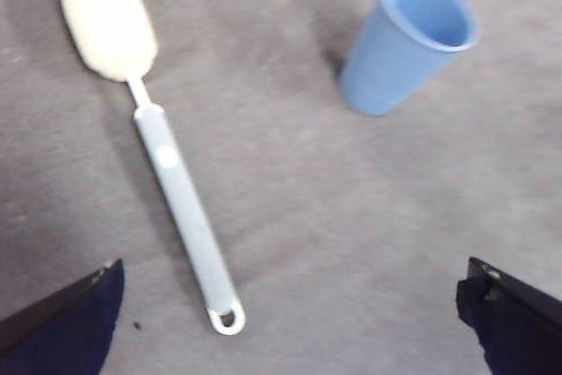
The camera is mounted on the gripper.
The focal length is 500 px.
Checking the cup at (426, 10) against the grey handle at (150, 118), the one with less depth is the grey handle.
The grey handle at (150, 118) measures 2 cm across.
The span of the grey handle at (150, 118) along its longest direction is 17 cm.
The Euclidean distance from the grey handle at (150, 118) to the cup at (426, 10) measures 24 cm.
